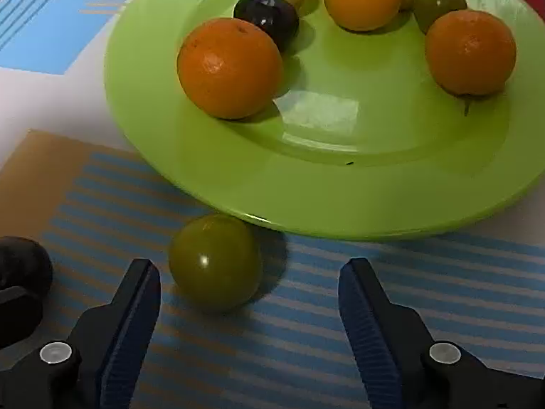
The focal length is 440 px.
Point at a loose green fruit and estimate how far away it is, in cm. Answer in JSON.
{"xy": [217, 261], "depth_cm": 11.9}
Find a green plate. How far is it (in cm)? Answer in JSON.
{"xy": [336, 188], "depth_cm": 14.2}
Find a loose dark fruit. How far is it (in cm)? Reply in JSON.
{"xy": [15, 264], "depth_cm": 12.3}
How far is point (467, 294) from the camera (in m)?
0.126
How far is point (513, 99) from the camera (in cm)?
16.0
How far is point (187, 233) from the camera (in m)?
0.125
